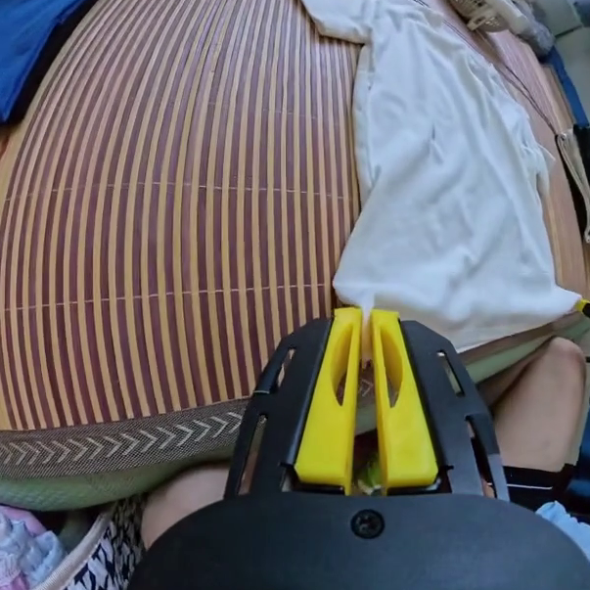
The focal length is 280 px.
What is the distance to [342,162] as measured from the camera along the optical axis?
0.275 metres

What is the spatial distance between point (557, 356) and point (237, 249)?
79.4 cm

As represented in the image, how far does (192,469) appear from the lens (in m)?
0.220

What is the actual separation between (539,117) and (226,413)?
1330mm

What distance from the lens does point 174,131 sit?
8.59 inches

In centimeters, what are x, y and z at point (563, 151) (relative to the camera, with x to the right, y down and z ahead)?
(102.7, -62.4, 66.3)

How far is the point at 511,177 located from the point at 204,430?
0.670m

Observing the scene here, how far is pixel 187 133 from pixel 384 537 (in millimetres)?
291

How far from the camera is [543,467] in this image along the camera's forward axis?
15.43 inches

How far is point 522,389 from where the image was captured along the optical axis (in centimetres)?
51.1

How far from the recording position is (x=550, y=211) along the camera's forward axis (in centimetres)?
53.4

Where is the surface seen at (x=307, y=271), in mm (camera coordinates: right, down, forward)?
(11, -22, 257)

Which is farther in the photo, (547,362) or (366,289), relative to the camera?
(547,362)

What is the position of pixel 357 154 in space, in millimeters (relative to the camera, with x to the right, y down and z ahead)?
(62, -154, 274)

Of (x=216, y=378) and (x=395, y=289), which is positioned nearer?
(x=216, y=378)

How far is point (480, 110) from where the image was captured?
1.334ft

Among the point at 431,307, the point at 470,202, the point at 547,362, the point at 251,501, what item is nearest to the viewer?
the point at 251,501

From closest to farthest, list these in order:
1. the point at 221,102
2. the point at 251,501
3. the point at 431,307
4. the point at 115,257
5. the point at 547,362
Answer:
1. the point at 251,501
2. the point at 115,257
3. the point at 221,102
4. the point at 431,307
5. the point at 547,362

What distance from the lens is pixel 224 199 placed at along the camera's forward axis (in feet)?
0.766

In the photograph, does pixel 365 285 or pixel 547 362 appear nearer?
pixel 365 285

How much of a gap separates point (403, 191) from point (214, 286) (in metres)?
0.226

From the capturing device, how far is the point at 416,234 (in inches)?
11.74

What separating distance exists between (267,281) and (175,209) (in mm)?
99
